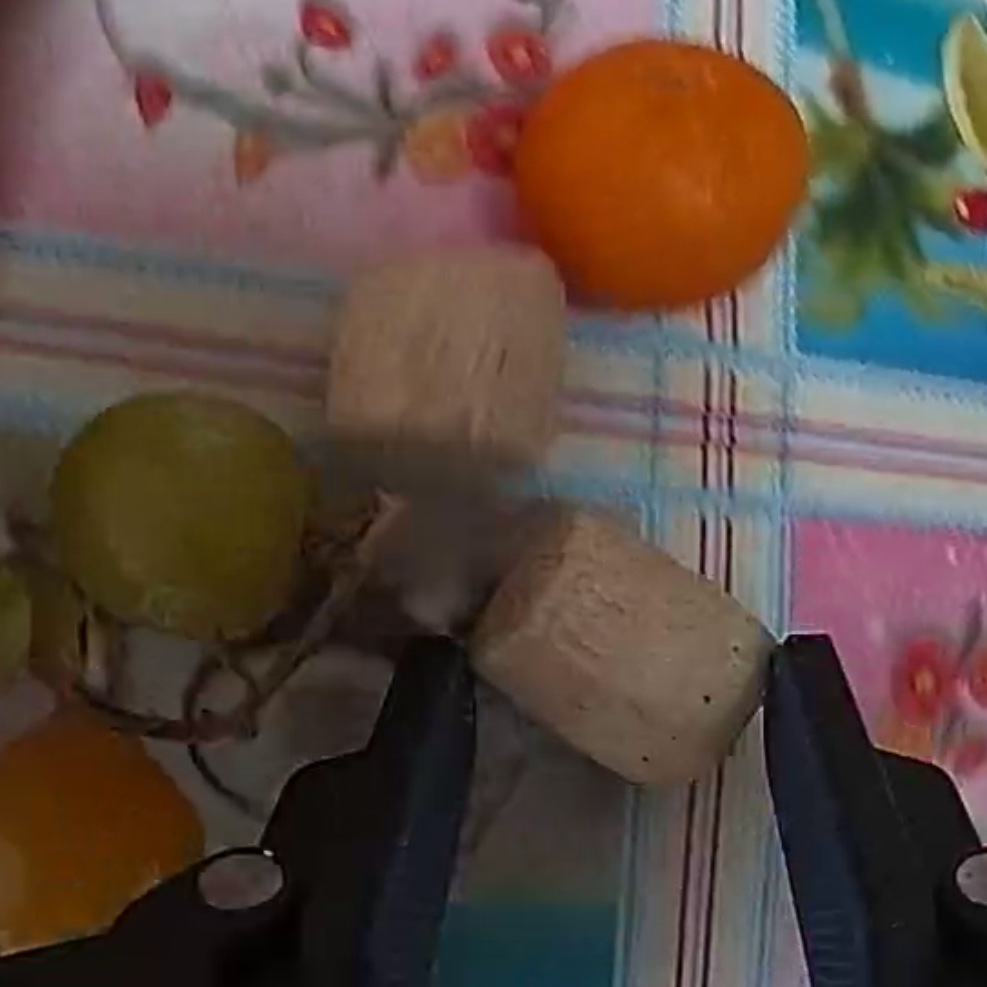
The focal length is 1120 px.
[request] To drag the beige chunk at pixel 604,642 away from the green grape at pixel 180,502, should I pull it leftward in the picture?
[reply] no
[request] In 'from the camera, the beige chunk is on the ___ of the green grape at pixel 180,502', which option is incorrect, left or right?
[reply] left
